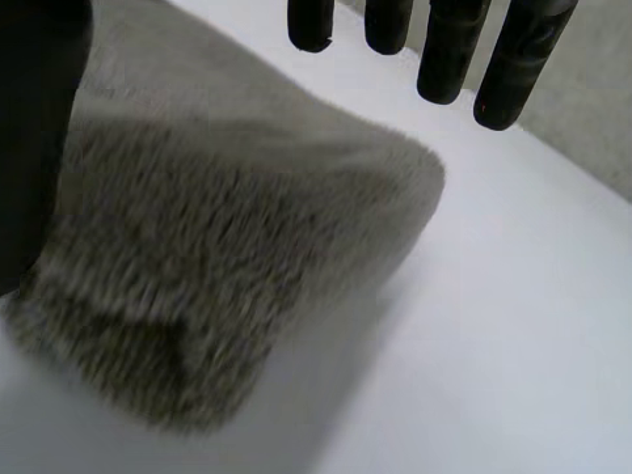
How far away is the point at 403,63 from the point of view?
605 millimetres

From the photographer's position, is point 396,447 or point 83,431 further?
point 396,447

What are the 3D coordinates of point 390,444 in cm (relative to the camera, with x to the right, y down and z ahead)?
(2.3, 6.5, 16.4)

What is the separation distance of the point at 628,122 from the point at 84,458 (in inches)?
26.41

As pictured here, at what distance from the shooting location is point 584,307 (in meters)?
0.32

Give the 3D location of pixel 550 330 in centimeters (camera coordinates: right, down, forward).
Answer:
(12.0, 4.8, 27.1)

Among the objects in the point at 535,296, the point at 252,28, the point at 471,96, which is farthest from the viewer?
the point at 471,96

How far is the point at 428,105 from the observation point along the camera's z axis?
19.85 inches

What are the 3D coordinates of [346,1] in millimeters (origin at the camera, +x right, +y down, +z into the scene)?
(42, -325, 710)

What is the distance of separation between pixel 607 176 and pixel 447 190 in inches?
15.53

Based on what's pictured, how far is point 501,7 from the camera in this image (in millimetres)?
629

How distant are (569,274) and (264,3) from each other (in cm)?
38.1

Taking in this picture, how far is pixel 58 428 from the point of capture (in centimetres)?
11.8

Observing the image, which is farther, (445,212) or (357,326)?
(445,212)

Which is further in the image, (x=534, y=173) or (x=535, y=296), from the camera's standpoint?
(x=534, y=173)

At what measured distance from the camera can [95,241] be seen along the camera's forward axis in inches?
4.06

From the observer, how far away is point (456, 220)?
31.9 centimetres

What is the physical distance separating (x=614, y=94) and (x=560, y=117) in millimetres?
59

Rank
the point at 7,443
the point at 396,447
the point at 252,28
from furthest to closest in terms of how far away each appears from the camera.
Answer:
the point at 252,28
the point at 396,447
the point at 7,443

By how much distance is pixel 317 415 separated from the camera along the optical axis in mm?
158

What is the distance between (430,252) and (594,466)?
0.12 meters

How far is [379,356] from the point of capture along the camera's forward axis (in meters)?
0.19

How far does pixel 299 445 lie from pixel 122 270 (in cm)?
7.7
